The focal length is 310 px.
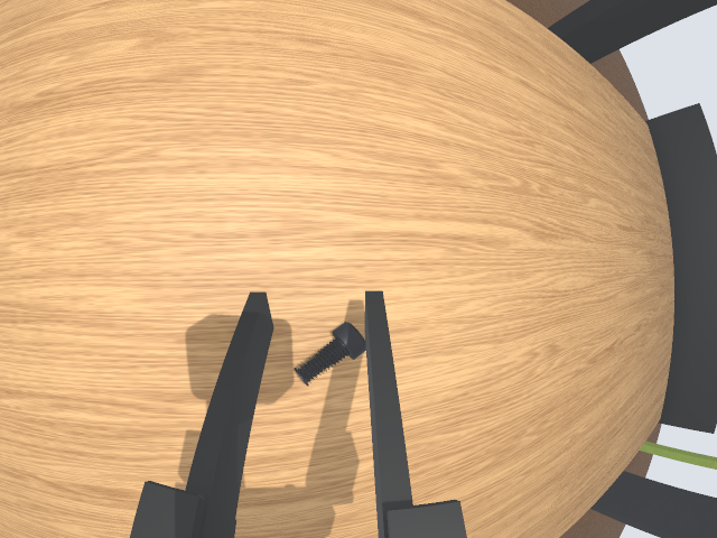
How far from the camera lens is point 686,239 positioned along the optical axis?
16.78 inches

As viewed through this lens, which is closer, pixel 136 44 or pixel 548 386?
pixel 136 44

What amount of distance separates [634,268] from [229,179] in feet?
1.69

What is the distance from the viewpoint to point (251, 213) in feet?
0.49

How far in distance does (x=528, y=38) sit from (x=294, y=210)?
375 mm

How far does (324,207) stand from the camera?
163 mm

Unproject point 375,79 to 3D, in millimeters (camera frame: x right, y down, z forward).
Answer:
(12, -129, 180)

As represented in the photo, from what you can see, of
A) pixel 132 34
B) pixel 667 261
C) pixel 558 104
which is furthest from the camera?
pixel 667 261

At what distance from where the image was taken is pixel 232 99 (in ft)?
0.48

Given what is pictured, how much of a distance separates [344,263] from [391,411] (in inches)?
3.71

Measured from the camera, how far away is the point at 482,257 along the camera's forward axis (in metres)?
0.20

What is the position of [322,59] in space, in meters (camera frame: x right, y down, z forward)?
(-0.024, -0.137, 0.167)

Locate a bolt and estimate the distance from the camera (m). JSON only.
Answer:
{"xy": [334, 352], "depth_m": 0.148}

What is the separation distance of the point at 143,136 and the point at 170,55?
60 mm

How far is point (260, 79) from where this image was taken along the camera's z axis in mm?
152

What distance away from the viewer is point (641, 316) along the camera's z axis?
33.7 cm

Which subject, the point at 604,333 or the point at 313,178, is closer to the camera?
the point at 313,178

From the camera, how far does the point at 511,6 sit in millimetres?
267
